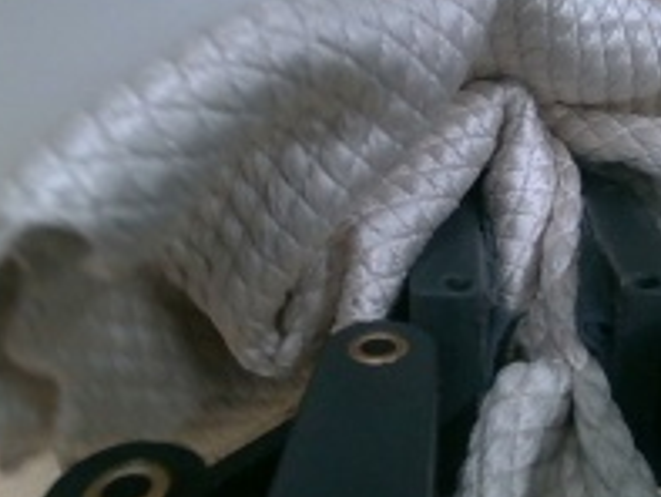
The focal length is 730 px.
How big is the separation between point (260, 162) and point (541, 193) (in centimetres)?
3.5

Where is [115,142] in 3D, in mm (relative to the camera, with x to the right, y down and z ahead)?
(-23, -11, 82)

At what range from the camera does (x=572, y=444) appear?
0.239ft

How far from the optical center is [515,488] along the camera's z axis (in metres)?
0.07

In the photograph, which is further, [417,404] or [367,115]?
[367,115]

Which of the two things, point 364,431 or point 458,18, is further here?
point 458,18

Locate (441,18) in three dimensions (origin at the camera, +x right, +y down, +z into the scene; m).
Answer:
(0.013, -0.027, 0.082)

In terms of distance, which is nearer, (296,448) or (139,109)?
(296,448)

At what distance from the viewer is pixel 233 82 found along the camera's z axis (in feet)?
0.27

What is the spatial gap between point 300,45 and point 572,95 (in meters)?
0.04

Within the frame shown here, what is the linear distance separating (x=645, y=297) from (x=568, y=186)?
0.02 metres

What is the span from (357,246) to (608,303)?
0.03 m

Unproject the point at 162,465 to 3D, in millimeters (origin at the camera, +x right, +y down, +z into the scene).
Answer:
(-14, 18, 66)

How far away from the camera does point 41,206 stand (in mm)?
80

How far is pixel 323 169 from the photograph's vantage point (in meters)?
0.09

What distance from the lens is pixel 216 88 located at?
0.270 feet

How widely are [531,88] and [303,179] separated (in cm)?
3.1

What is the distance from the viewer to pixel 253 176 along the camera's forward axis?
8.9 cm

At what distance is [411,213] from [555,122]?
0.077 feet

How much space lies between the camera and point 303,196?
0.292ft

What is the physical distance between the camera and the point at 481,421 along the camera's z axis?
74 millimetres
